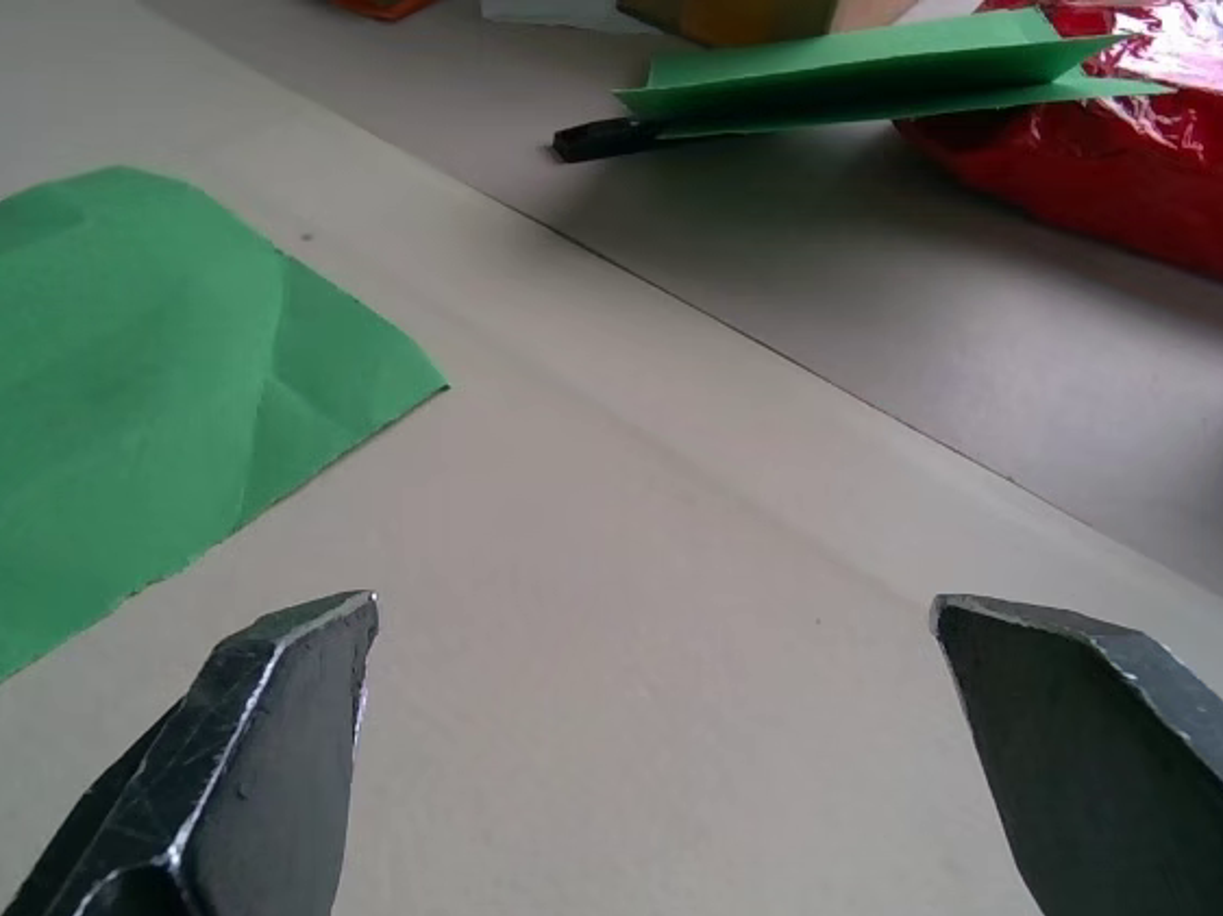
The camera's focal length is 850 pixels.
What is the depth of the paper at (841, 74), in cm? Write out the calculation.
Real span ≈ 13.6 cm
Opposite edges: (619, 96), (1102, 49)
Apparent span = sqrt((1102 - 619)^2 + (96 - 49)^2) = 485 px
Depth = focal length * real span / apparent span = 850 * 13.6 / 485 = 23.8 cm
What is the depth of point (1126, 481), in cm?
24.8
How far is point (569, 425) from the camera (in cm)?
23.1
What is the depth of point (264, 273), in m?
0.25
